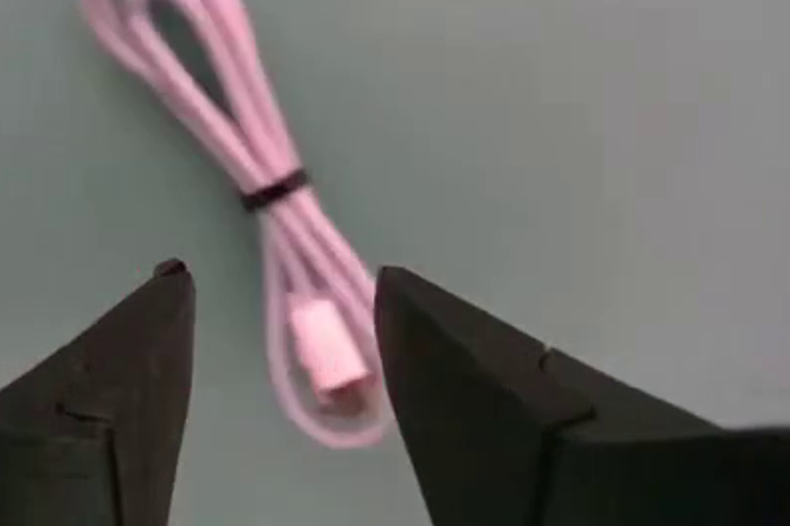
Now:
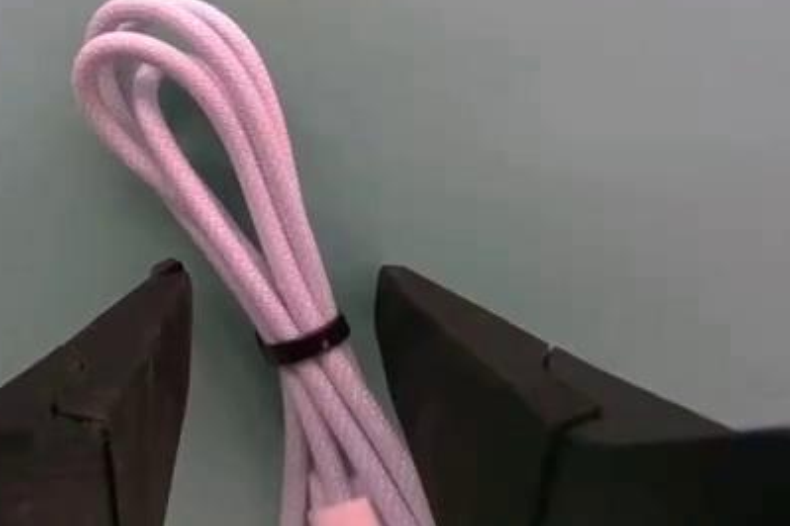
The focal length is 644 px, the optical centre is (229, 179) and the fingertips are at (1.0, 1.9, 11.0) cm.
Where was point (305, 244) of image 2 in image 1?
[271, 114]
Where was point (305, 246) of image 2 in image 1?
[271, 115]
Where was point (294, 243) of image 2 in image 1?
[264, 114]
